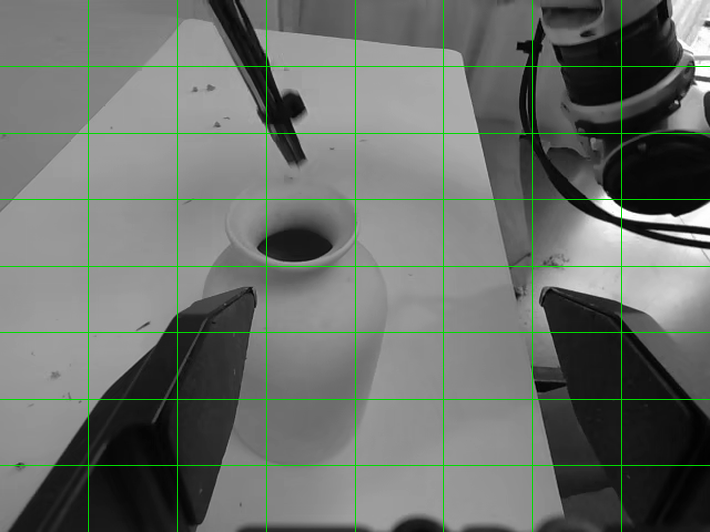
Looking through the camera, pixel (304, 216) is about 17.1 centimetres away.
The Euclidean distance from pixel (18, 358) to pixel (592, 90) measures 37.8 centimetres.
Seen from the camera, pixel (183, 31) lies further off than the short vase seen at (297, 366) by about 46.8 centimetres.
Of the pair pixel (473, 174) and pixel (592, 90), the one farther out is pixel (473, 174).
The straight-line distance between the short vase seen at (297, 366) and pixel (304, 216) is 5.7 centimetres.
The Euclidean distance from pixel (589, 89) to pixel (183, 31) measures 59.4 centimetres.
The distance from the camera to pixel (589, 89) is 25.5 centimetres.
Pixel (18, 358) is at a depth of 25.9 centimetres.
